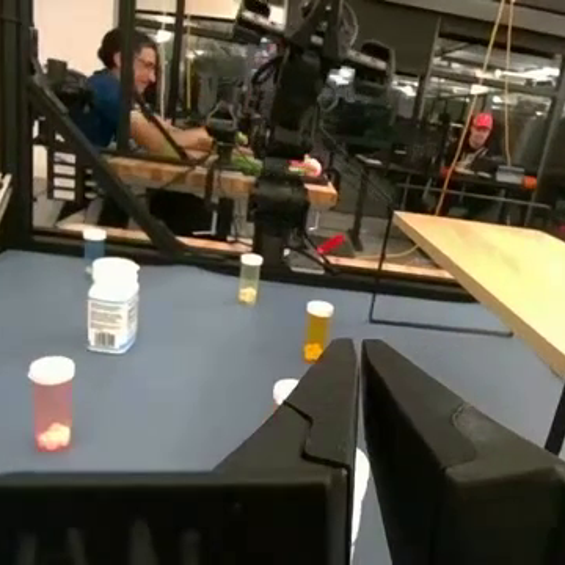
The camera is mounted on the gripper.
[request] Dragging the white-capped bottle at <112, 305> to the right in the image: toward the centre or away from the centre?
[reply] toward the centre
[request] If the robot grabbed at the view's centre and missed the white-capped bottle at <112, 305>, which way should the next attempt move, right or left?
[reply] left
[request] Which way should the camera pan to push the white cap at <52, 369> further from the centre of the view, right or left?
[reply] right
[request] If the photo were rotated 360 degrees, which side would the white cap at <52, 369> end up on, left or right?
[reply] left
